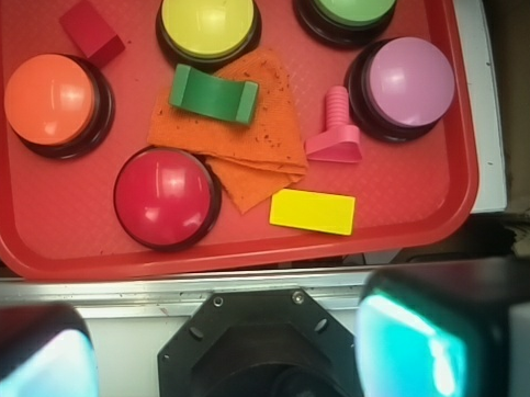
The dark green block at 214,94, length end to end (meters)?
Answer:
0.062 m
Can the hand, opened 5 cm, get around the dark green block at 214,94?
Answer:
Yes
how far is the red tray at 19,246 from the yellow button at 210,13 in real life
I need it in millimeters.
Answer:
239 mm
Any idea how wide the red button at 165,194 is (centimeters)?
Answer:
8.0 cm
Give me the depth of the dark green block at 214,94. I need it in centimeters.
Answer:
27.8 cm
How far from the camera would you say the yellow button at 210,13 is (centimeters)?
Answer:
27.2 cm
